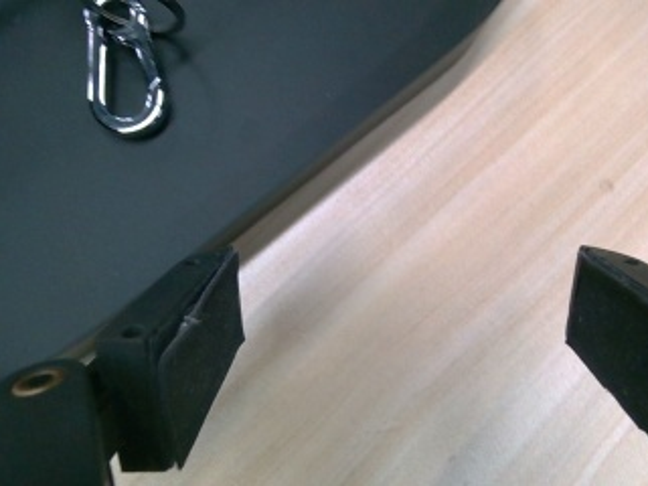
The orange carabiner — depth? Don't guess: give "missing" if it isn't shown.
missing
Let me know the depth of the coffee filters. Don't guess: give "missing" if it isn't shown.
missing
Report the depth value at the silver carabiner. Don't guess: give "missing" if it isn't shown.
0.154 m
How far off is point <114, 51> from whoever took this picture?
0.155 m
